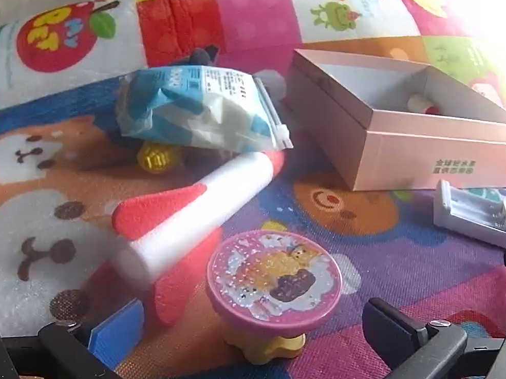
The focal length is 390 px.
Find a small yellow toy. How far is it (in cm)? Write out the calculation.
Pixel: (154, 157)
Edge pixels: (136, 155), (182, 162)
Size in pixels = √((182 - 136)² + (162 - 155)²) = 47 px
Physical size ≈ 3.4 cm
Depth = focal length · physical size / size in pixels = 390 · 3.4 / 47 = 28.2 cm
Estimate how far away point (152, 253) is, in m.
0.169
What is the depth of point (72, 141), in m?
0.328
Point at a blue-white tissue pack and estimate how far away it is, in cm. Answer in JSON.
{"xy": [199, 109], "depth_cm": 24.2}
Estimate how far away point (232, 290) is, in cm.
14.2
